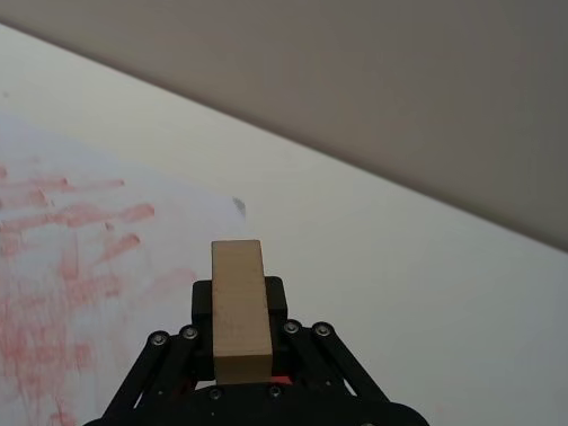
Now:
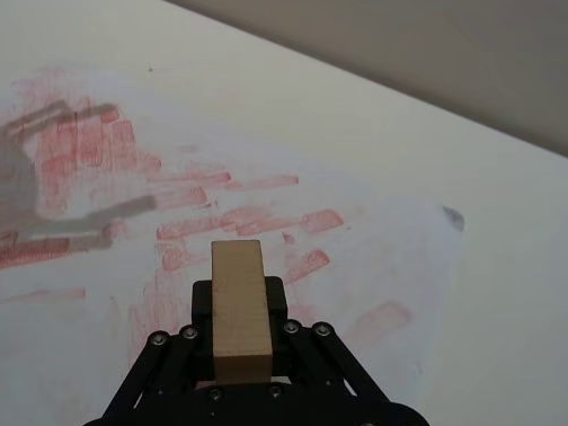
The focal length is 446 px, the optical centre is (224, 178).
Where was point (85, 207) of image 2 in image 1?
out of view
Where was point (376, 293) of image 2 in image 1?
[175, 264]
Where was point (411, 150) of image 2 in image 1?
[218, 157]
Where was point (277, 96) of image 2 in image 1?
[115, 116]
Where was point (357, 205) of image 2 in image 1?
[169, 200]
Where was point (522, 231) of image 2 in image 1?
[290, 214]
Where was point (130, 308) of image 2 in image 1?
out of view
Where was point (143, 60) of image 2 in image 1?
out of view
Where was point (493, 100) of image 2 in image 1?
[281, 118]
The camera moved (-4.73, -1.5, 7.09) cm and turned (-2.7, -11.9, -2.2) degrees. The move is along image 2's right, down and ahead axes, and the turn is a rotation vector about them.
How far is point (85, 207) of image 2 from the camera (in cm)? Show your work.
Same point in image 1: out of view, so can't triangulate
Estimated depth ≈ 23.5 cm
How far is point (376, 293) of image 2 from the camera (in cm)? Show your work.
Same point in image 1: (175, 264)
Lens distortion: small
With the camera's turn undone = (175, 264) rotated by (2.7, 11.9, 2.2) degrees = (265, 242)
Shift in x = 265 - 376 = -111 px
Pixels from centre = 265 - 224 = 41 px
Depth = (focal length · move right - pixels from centre · move ahead) / shift = (446 · (-4.73) - 41 · 7.09) / (-111) = (-2109.58 - 290.69) / (-111) = -2400.27 / (-111) = 21.6 cm
